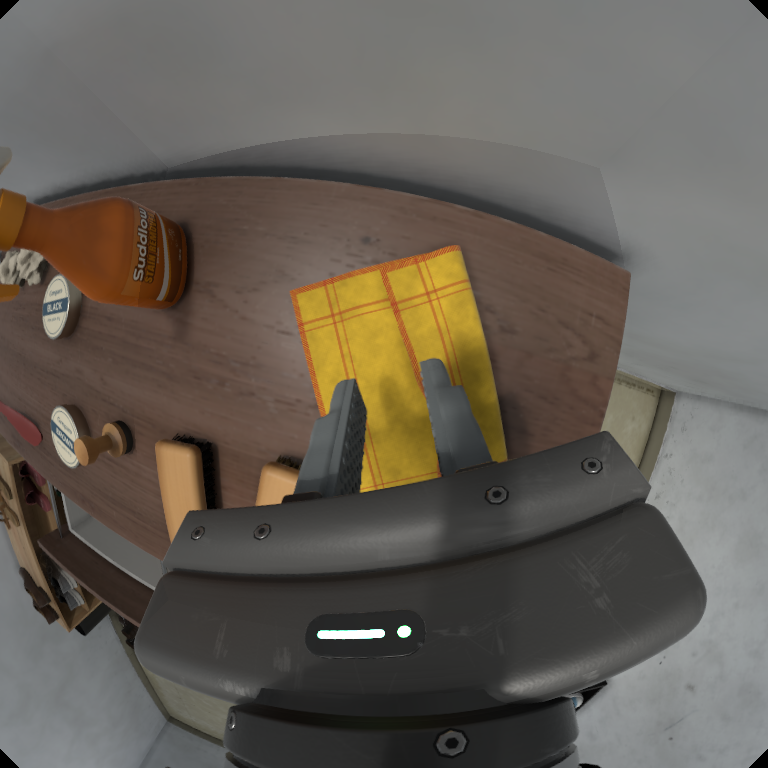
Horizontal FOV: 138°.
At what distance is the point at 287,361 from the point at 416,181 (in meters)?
0.177

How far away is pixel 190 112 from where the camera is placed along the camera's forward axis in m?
0.135

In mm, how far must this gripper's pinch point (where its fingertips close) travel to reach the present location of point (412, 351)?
79

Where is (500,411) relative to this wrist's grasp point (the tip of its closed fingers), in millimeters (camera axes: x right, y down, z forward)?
(86, 20, 82)

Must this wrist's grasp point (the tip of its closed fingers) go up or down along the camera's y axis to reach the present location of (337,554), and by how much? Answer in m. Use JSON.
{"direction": "down", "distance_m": 0.030}

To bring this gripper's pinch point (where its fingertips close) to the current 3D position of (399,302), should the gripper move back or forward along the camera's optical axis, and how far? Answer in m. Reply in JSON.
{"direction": "forward", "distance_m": 0.074}

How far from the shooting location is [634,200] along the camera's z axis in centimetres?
13.8

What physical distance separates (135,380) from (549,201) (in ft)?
1.291

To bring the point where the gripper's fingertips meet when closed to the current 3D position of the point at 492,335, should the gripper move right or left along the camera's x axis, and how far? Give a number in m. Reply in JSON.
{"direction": "right", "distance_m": 0.078}

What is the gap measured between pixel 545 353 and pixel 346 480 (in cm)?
19.7

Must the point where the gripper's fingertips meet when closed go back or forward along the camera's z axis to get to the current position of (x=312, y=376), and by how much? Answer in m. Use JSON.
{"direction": "forward", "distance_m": 0.084}

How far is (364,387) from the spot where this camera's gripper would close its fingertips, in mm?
85

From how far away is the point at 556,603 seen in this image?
0.033m

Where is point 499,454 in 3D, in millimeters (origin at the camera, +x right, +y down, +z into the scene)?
(87, 53, 226)

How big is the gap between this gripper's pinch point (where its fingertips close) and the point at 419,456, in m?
0.106

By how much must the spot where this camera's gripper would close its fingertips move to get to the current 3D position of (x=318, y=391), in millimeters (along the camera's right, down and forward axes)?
(-53, 4, 85)

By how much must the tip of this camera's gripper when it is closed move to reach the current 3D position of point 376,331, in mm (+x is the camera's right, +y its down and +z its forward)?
(-9, -40, 79)

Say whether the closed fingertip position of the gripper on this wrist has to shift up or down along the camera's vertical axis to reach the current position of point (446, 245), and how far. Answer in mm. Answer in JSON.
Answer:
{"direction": "up", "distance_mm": 106}

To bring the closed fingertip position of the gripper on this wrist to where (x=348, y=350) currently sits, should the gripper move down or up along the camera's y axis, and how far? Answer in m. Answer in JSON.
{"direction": "up", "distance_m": 0.026}

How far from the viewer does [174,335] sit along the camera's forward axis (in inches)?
9.44
